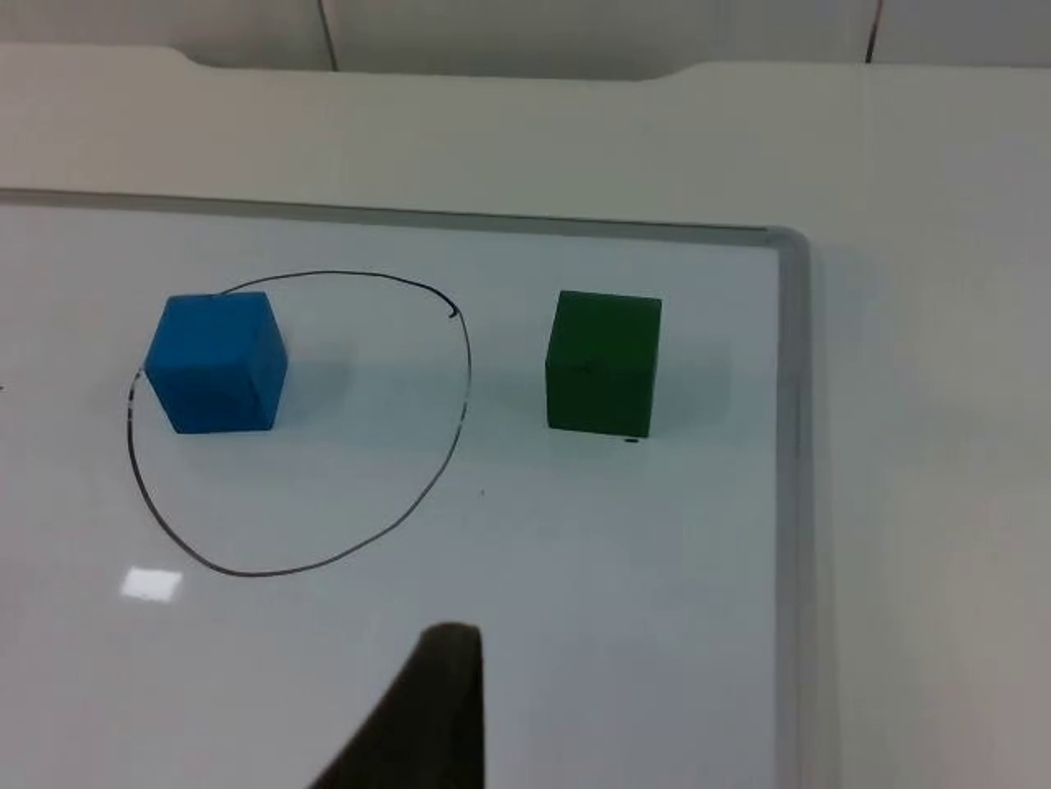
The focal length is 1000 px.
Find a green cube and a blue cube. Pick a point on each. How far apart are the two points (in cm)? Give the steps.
Green cube: pixel (603, 364), depth ≈ 45.1 cm
Blue cube: pixel (219, 364), depth ≈ 46.7 cm
Offset across the image ≈ 17.7 cm
Depth offset = 46.7 - 45.1 = 1.6 cm
Straight-line distance = √(offset across the image² + depth offset²) = √(17.7² + 1.6²) = 17.8 cm
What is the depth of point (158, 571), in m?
0.455
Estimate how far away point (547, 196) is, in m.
0.626
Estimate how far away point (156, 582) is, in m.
0.451
